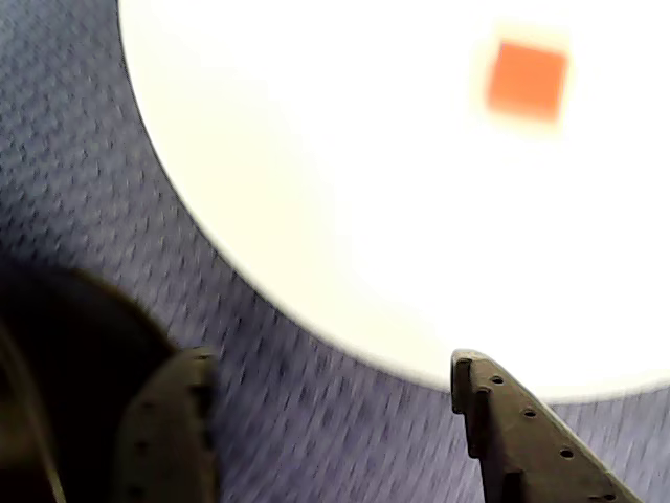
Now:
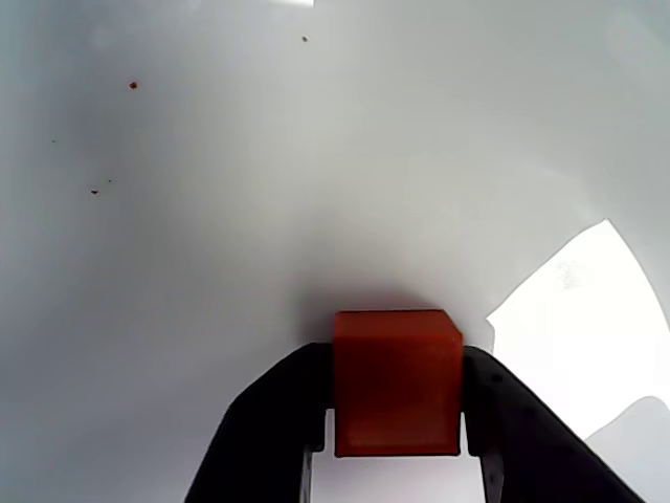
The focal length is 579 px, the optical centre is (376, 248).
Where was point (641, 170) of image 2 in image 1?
out of view
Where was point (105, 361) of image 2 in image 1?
out of view
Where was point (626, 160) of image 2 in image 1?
out of view
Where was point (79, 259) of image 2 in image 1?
out of view
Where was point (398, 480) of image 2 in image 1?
out of view
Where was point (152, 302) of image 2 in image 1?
out of view
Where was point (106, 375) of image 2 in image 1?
out of view
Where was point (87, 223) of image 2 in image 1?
out of view
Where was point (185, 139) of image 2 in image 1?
out of view
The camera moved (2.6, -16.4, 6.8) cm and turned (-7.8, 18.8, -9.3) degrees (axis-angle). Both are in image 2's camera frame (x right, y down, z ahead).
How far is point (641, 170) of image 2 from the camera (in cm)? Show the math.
In image 1: out of view, so can't triangulate
Depth by eye ~ 12.3 cm
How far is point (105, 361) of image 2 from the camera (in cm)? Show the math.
In image 1: out of view, so can't triangulate
Depth by eye ~ 11.5 cm
